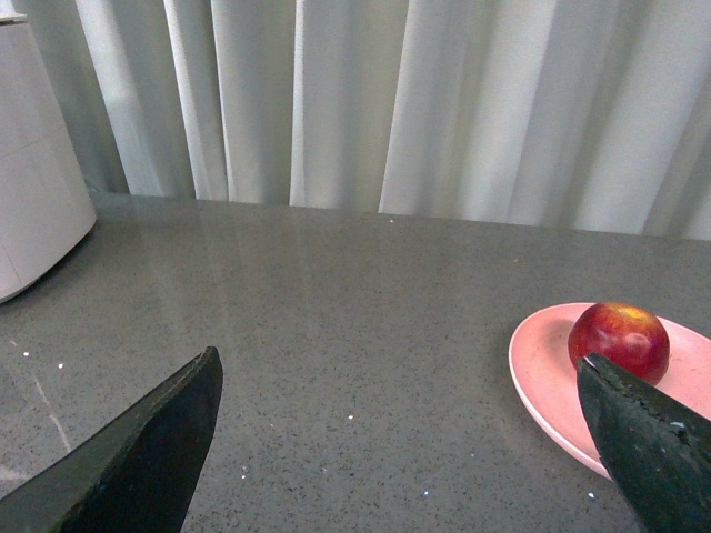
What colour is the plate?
The plate is pink.
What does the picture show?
It shows a gripper's view of a grey tabletop with a fruit on a plate and a curtain behind.
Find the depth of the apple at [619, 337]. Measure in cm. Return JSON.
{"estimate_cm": 38.1}
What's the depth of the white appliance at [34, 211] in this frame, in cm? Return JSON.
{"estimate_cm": 53.3}
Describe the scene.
A round red fruit sits on a plate at the right of a speckled grey surface. A white rounded object stands at the left edge, and a pale curtain hangs behind. Two dark gripper fingers reach in from the bottom.
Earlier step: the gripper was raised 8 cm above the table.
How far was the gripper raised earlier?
It was raised 8 cm.
